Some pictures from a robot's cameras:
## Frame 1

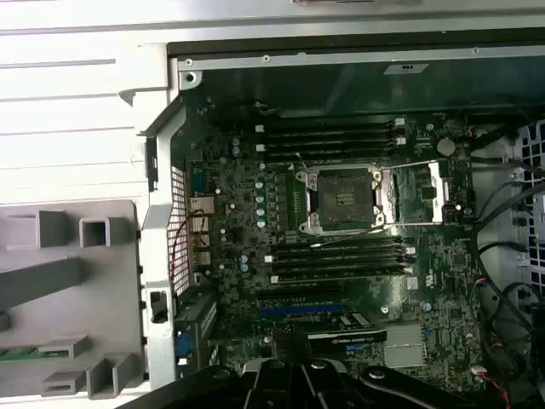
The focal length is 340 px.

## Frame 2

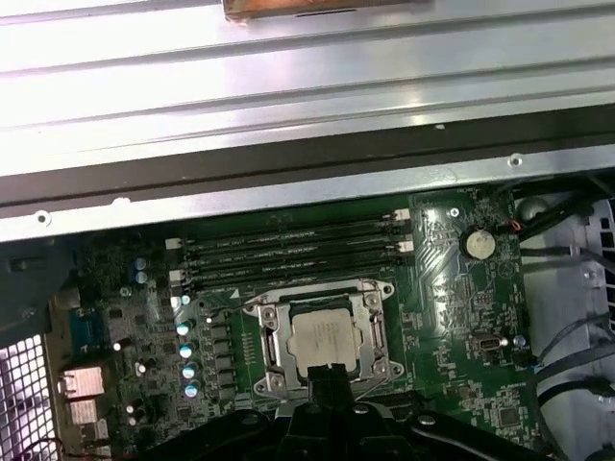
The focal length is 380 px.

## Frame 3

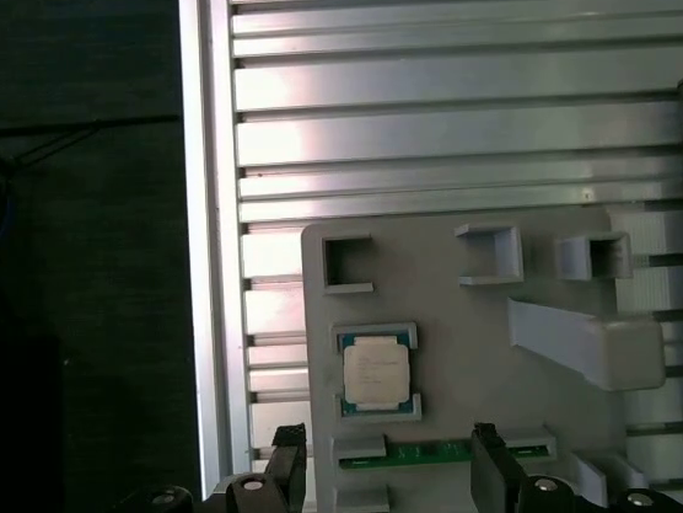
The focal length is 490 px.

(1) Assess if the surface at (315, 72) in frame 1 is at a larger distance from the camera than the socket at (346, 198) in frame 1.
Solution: no
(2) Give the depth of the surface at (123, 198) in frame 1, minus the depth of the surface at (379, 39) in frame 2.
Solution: 99 mm
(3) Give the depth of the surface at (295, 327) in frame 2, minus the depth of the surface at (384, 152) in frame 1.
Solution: -114 mm
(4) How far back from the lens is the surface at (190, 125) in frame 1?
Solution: around 256 mm
